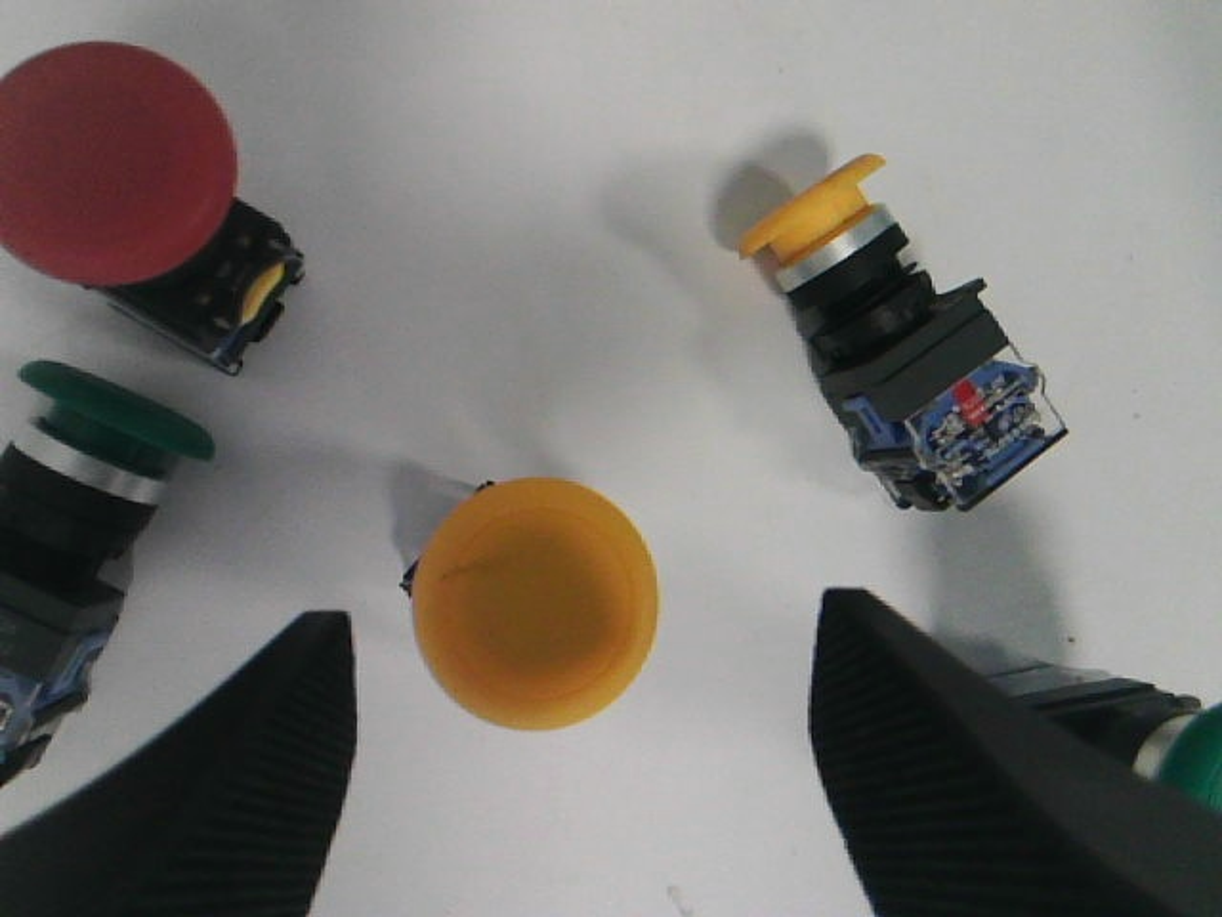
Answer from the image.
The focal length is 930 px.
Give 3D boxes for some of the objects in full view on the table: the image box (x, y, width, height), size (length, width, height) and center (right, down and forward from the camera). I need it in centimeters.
1. green push button: [19, 361, 195, 117]; [3.5, 1.4, 3.8]; [-9.8, -0.6, 19.4] cm

